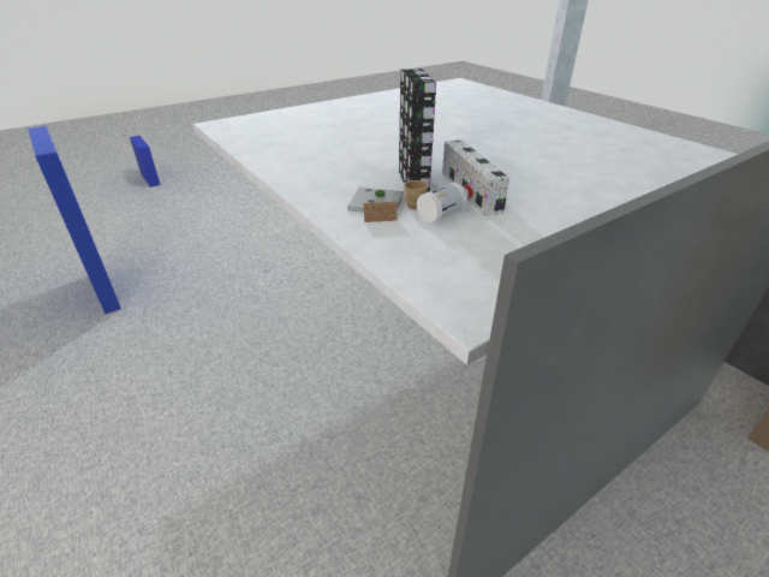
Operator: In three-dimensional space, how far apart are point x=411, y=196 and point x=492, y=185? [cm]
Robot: About 17cm
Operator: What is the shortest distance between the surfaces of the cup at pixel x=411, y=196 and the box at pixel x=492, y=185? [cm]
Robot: About 10cm
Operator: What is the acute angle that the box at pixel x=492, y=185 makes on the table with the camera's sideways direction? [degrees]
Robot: About 74 degrees
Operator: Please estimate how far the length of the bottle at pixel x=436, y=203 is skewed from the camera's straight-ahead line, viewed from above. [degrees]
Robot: About 49 degrees
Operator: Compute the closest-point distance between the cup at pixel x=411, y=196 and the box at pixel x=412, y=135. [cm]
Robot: About 3cm
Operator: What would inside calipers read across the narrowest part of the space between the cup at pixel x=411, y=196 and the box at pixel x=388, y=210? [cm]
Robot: About 4cm
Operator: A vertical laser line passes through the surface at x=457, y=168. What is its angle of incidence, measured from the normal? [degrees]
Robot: About 90 degrees
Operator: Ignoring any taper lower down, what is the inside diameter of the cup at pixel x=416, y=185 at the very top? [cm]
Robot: About 5cm
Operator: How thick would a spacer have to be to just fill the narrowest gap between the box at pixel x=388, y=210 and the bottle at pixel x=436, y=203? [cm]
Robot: About 4cm
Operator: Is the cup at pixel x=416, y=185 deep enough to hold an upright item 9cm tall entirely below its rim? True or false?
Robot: False
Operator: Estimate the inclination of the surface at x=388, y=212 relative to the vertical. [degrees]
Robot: About 0 degrees
